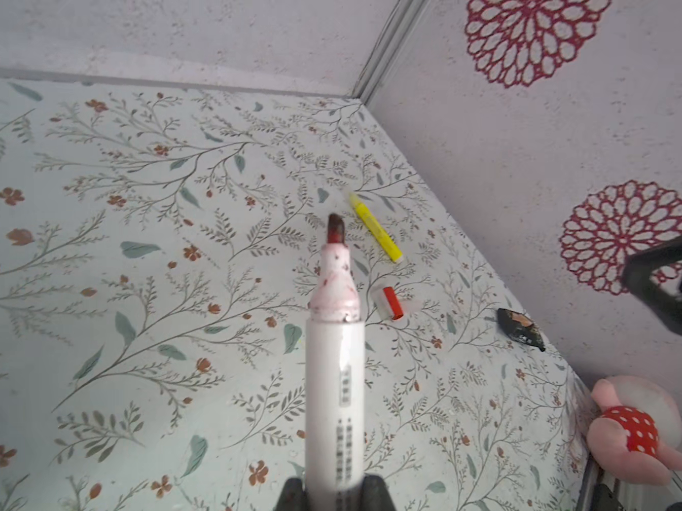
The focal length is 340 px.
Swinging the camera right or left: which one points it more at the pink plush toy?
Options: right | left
right
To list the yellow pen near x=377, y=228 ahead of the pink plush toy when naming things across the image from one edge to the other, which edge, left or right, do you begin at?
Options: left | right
left
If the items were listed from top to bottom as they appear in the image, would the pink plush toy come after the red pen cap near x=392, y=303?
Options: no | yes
yes
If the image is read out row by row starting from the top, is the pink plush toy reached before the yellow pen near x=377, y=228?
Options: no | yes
no
